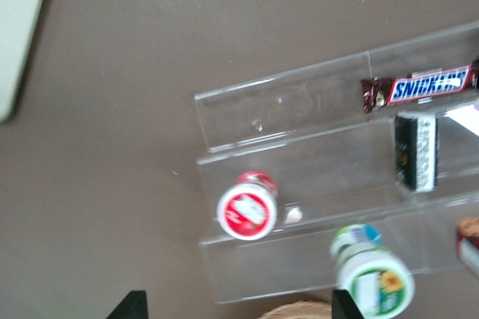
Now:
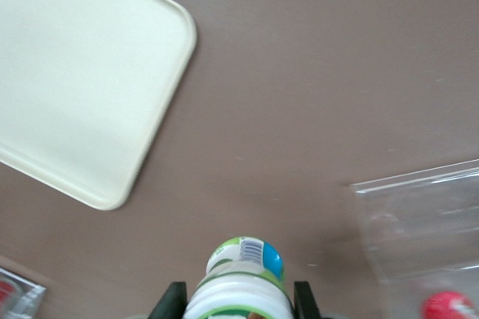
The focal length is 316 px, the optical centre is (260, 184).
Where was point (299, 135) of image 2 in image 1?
[149, 50]
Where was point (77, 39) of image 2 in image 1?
out of view
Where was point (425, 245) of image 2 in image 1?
[272, 153]
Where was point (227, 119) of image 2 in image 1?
[87, 37]
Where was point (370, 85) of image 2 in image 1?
[203, 1]
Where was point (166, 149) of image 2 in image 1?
[41, 66]
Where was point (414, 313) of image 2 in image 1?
hidden
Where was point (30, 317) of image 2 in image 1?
out of view
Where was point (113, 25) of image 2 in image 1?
out of view
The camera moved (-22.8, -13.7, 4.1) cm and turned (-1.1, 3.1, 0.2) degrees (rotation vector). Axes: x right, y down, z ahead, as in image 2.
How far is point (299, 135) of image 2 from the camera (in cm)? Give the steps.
Match in image 1: (149, 50)
Lens distortion: small
With the camera's turn undone = (149, 50) rotated by (1.1, -3.1, -0.2) degrees = (128, 40)
Parallax in x = 128 - 299 = -171 px
Pixels from centre = 128 - 260 = -132 px
Depth = (focal length * move right - pixels from centre * move ahead) / parallax = (316 * (-22.8) - (-132) * 4.1) / (-171) = (-7204.8 - (-541.2)) / (-171) = -6663.6 / (-171) = 39.0 cm
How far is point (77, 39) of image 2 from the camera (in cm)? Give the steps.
Match in image 1: out of view, so can't triangulate
Depth by eye ~ 36.0 cm
